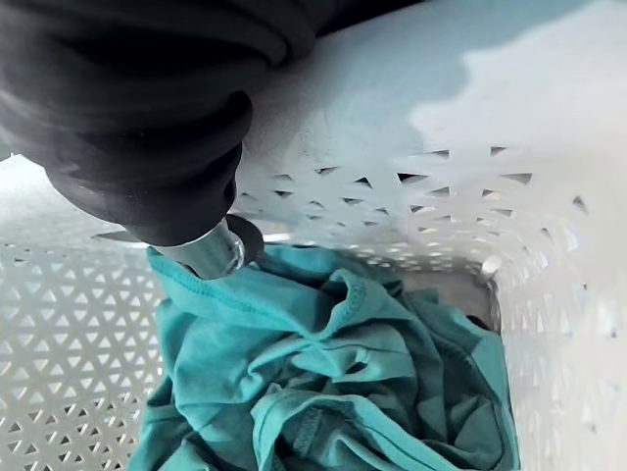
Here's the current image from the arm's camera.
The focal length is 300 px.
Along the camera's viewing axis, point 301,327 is 0.127 m out.
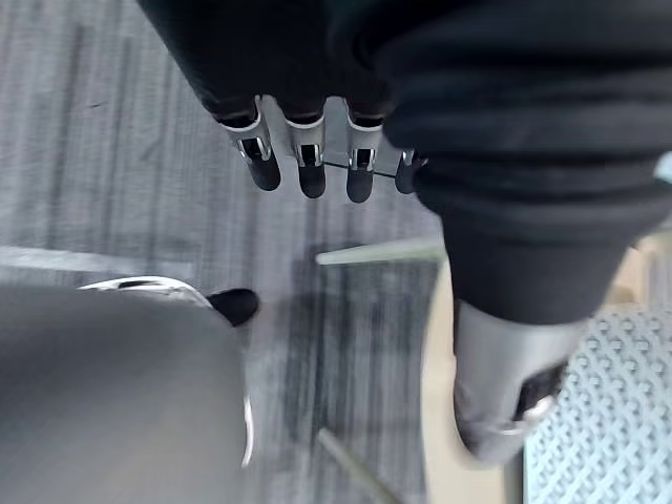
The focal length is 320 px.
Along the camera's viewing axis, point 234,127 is 0.127 m out.
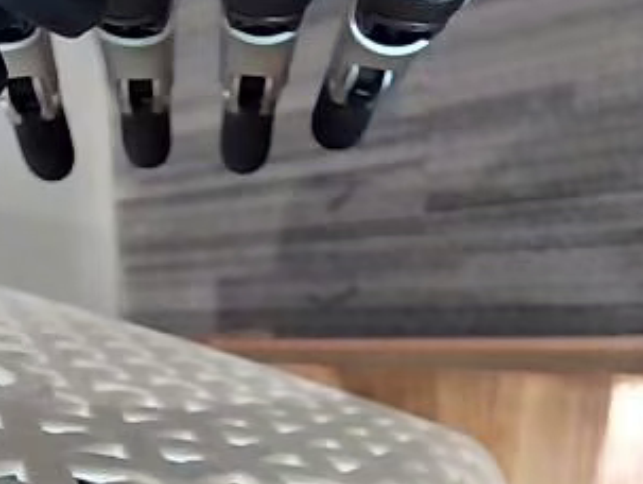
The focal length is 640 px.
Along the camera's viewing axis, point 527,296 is 0.592 m out.
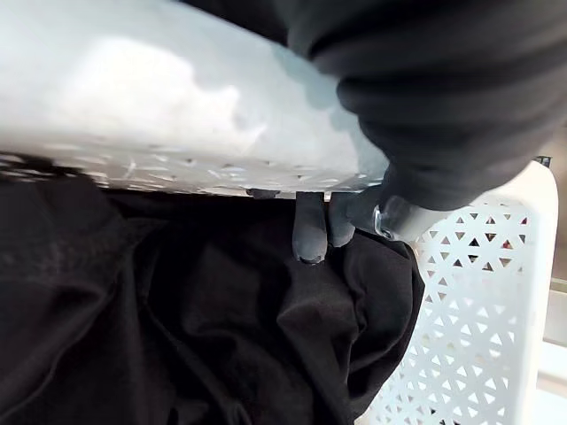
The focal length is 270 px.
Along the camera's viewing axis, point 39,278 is 0.066 m out.
